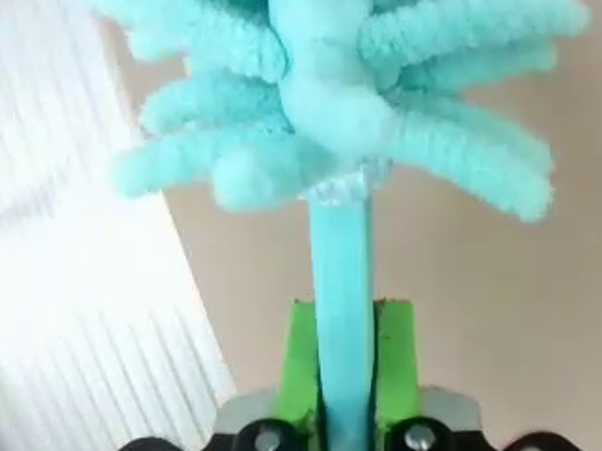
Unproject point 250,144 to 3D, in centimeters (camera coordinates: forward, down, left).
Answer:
(9.5, -1.1, 0.7)

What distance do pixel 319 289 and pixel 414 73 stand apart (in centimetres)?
4.1

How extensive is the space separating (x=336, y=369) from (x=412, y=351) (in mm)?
16

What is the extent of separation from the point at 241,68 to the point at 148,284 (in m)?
0.49

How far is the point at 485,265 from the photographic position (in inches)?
11.92

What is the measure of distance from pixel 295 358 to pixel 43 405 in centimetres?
64.1

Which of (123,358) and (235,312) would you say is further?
(123,358)

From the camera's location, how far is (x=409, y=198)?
30.7 centimetres

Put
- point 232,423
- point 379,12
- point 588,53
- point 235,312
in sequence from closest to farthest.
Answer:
point 379,12 < point 232,423 < point 588,53 < point 235,312

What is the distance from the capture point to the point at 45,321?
633 millimetres

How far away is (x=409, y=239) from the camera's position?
1.027 ft

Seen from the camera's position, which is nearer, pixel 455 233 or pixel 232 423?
pixel 232 423

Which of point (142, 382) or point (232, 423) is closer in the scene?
point (232, 423)

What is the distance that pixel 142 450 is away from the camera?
103mm

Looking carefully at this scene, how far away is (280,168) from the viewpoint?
0.301ft

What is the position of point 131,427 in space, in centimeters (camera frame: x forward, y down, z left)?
(63.9, 20.2, 16.9)

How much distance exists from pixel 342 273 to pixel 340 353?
0.02 metres

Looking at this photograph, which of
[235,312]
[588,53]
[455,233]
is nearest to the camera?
[588,53]

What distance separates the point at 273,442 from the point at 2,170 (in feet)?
1.87

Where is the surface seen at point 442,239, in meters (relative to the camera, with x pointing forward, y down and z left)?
(0.307, 0.007, -0.065)

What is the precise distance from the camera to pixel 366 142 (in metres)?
0.09

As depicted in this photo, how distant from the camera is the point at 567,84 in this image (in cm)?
26.3

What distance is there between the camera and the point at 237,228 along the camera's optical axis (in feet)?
1.14
